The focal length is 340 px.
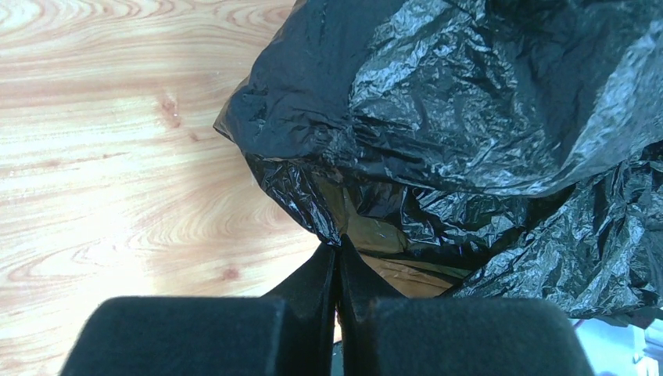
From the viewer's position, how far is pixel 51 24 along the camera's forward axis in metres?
0.278

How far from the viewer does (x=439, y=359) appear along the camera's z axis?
3.0 cm

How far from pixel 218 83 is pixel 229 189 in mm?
106

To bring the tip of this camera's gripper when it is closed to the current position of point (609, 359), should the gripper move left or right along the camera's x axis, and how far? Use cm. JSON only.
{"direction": "right", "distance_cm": 54.5}

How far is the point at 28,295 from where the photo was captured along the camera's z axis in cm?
27.6

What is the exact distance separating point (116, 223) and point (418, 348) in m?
0.341

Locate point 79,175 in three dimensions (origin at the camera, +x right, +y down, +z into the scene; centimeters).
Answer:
(-22.4, -1.4, 28.9)

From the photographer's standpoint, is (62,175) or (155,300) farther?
(62,175)

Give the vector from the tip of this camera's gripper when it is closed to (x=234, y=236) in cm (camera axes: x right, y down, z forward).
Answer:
(-10.6, 2.8, 19.8)

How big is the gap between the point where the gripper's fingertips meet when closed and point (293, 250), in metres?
0.236

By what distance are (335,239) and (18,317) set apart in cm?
31.1

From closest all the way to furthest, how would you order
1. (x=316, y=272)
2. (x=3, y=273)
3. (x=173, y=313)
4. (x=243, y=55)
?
1. (x=173, y=313)
2. (x=316, y=272)
3. (x=3, y=273)
4. (x=243, y=55)

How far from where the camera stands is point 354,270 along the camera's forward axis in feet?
0.313

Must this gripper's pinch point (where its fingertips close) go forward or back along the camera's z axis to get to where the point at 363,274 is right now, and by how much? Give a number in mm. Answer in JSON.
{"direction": "back", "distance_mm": 56}

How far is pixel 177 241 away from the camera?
1.064 ft

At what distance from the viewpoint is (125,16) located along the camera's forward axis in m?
0.300

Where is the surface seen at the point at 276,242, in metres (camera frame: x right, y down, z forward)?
(-0.066, 0.055, 0.367)

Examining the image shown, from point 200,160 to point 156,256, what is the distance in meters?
0.099

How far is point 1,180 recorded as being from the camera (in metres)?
0.266

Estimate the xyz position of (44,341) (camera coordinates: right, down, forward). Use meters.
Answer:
(-0.247, 0.126, 0.281)

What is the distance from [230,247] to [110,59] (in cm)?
20.3

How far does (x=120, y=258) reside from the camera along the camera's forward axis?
0.995 feet

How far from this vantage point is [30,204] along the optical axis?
0.275 meters

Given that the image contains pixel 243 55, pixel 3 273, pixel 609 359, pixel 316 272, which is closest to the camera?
pixel 316 272

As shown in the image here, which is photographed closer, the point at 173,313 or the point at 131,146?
the point at 173,313

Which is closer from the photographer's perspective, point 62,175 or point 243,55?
point 62,175

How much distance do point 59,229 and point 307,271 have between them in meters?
0.296
